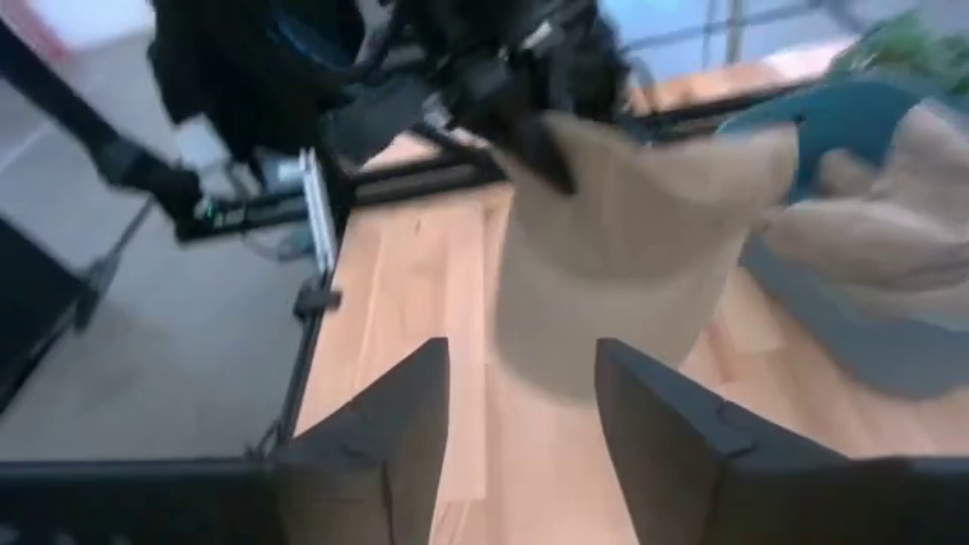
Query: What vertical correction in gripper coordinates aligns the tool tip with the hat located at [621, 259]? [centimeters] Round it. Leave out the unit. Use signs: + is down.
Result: 3
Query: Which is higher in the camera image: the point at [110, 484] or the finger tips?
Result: the finger tips
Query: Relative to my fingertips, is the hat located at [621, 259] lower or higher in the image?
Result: higher
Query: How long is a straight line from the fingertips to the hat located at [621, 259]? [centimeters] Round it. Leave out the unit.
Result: 18
